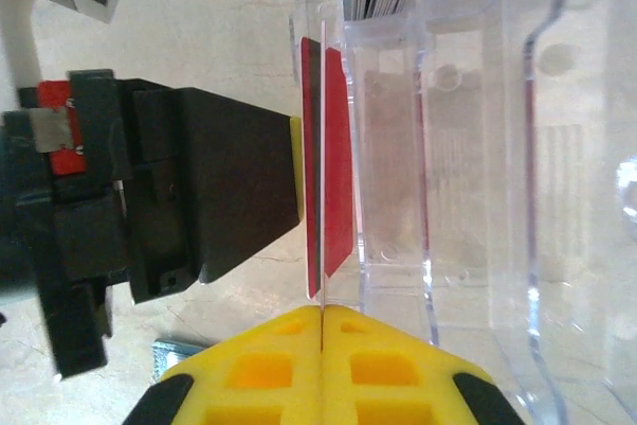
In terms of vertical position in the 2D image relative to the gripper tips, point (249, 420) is further down.
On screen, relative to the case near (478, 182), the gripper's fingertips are lower.
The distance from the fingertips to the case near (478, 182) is 10.4 centimeters.
